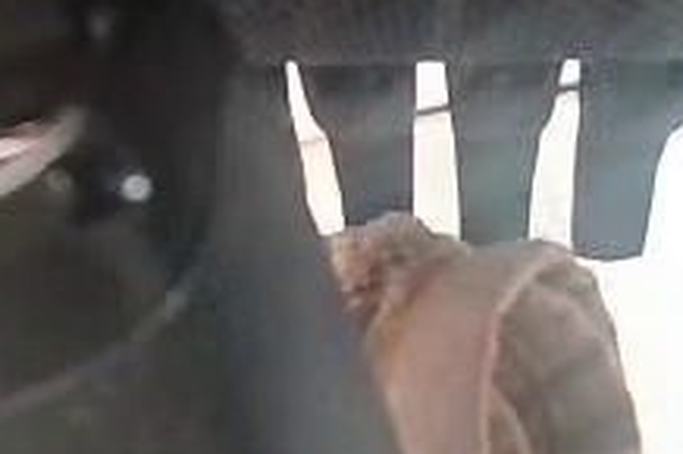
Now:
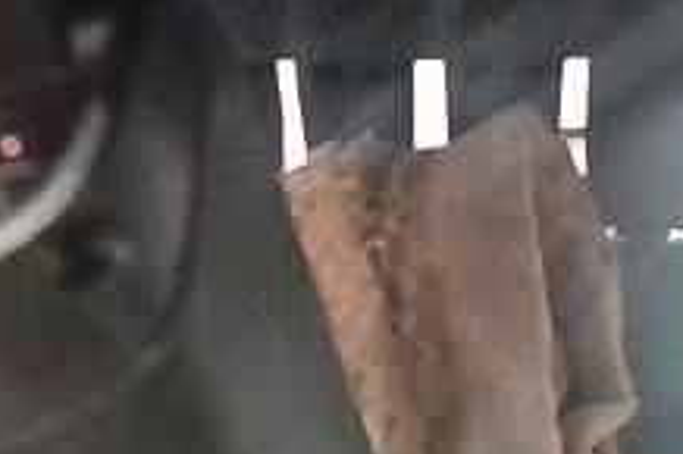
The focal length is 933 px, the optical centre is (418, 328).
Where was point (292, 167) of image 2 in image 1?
hidden
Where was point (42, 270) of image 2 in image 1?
on the gripper
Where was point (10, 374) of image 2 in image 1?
on the gripper
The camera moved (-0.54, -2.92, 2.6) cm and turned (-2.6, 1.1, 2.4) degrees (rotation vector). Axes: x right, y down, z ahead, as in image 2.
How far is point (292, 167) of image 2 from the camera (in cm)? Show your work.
In image 1: hidden, so can't triangulate
Estimated depth ~ 9.2 cm
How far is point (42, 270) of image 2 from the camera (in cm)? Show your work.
In image 1: it moves with the camera, so can't triangulate
Estimated depth ~ 5.0 cm
